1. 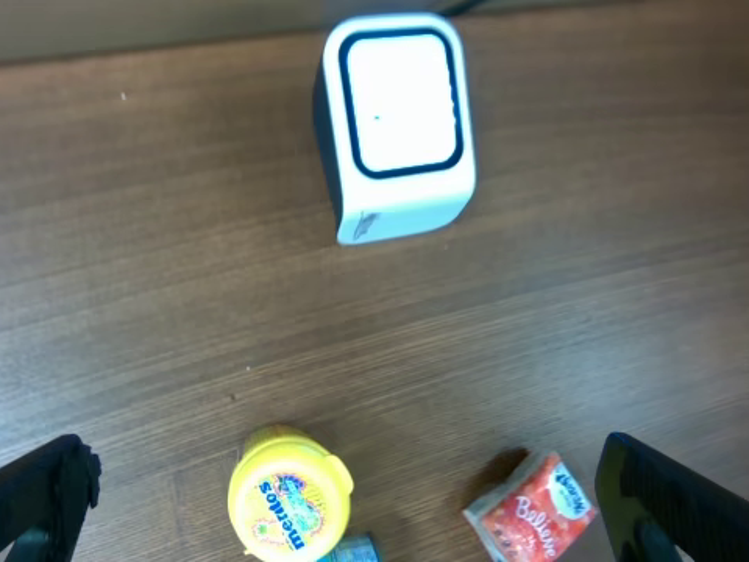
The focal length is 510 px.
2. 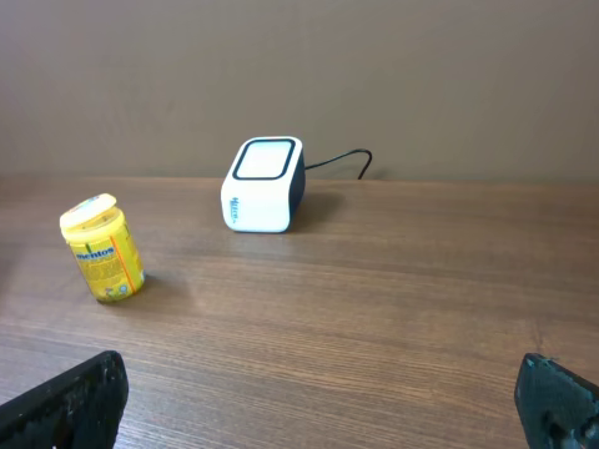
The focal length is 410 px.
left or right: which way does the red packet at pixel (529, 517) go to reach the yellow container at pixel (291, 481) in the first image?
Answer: left
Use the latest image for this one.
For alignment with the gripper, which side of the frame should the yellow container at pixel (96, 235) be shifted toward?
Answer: right
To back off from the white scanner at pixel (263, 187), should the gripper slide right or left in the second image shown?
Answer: right
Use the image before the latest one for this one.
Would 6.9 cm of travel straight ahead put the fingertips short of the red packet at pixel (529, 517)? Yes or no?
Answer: yes
